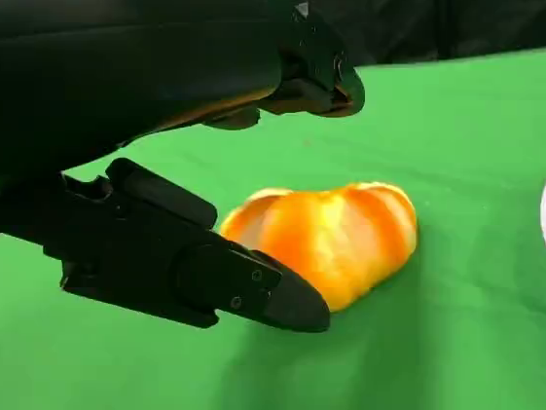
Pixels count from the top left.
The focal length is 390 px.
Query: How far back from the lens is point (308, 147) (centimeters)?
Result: ~34.1 cm
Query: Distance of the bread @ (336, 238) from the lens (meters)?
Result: ~0.164 m
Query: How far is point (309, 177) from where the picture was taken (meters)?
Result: ~0.298 m
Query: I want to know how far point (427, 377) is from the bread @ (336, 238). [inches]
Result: ~2.6 in
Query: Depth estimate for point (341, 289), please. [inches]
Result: ~6.4 in
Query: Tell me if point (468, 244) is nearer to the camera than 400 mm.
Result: yes
